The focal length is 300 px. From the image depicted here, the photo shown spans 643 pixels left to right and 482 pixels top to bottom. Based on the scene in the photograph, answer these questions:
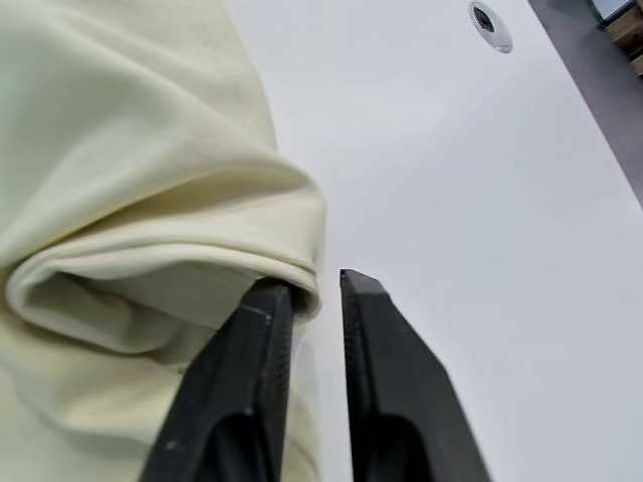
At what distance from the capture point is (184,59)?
0.122 m

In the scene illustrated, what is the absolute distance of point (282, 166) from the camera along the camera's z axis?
0.108 m

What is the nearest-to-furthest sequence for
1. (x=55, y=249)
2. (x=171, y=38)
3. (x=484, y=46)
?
(x=55, y=249), (x=171, y=38), (x=484, y=46)

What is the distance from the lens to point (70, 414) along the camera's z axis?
0.259 feet

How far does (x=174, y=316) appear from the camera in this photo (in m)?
0.094

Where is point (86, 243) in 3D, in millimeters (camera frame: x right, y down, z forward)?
(-62, -4, 81)

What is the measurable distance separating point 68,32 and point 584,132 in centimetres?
41.2

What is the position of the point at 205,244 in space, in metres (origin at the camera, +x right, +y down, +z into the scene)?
(-0.032, -0.004, 0.084)

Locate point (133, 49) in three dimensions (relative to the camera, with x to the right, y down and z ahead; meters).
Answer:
(-0.068, -0.075, 0.110)

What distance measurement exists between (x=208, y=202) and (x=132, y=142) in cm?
2.7

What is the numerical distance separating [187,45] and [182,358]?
0.123 m

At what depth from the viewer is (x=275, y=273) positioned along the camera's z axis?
8.4 cm

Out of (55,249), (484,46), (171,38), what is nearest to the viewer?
(55,249)

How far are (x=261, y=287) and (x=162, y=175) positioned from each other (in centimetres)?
4.2

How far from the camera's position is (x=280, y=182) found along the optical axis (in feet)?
0.355

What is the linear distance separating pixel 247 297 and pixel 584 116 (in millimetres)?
419

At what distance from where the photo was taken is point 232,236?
0.085m

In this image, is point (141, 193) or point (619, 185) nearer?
point (141, 193)

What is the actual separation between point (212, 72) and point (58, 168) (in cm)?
7.1

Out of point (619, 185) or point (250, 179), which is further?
point (619, 185)

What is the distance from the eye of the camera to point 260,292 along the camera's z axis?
7.6 centimetres

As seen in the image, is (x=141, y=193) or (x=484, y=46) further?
(x=484, y=46)

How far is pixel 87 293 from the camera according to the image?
0.085 meters
